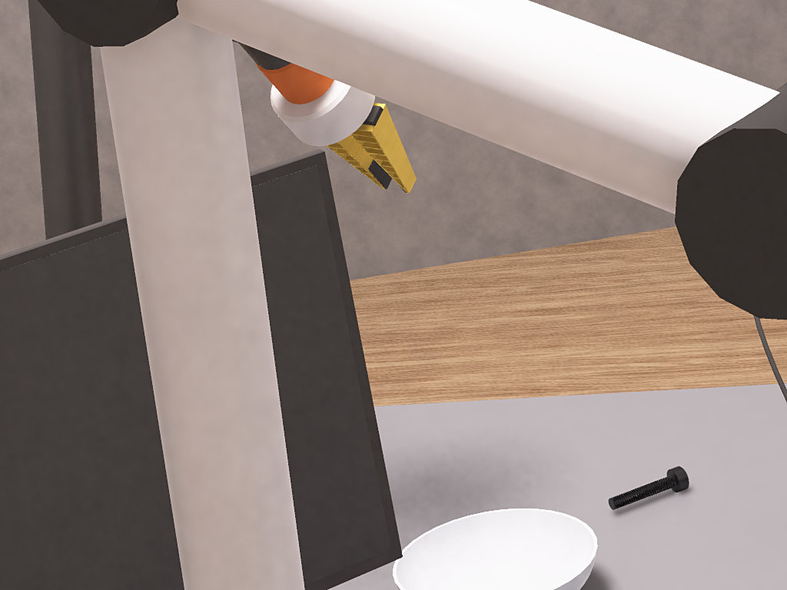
Report the point-to-point distance between the bolt at x=672, y=482 and the point at x=652, y=305. (Unit: m) Format: JSON
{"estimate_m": 2.81}

is the point at x=123, y=397 nearer to camera compared to the bolt at x=672, y=482
Format: JSON
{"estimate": true}

From where the camera sits, does the point at x=493, y=572 lie nearer than the point at x=652, y=305? Format: JSON
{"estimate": true}

Depth check: which is nearer the camera, the point at x=124, y=561 or the point at x=577, y=182? Format: JSON
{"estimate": "point at x=124, y=561"}

Tell me how far into the scene the point at x=234, y=528 sits, measured from the camera. (Unit: m) Format: JSON
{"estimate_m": 1.44}

